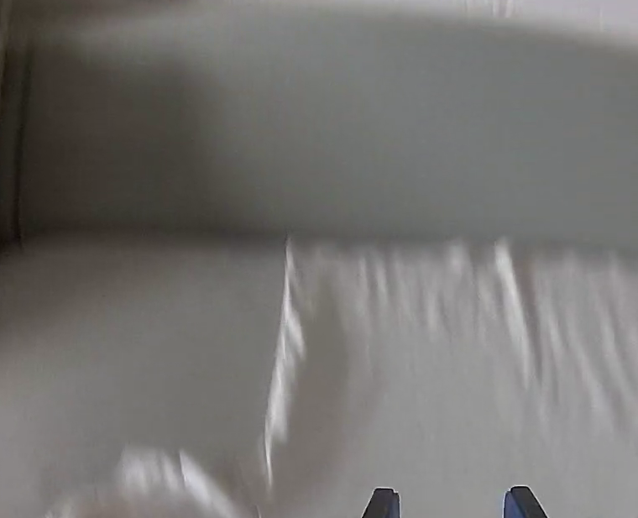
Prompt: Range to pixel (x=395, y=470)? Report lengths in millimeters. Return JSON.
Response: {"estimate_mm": 379}

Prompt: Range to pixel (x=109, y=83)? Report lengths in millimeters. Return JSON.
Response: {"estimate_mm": 702}

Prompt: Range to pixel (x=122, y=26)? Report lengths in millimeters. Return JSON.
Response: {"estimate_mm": 698}

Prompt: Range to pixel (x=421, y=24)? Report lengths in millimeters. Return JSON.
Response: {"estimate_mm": 638}

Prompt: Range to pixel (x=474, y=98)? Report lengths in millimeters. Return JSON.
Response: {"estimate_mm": 633}

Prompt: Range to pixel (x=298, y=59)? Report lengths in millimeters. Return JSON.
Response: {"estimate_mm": 661}

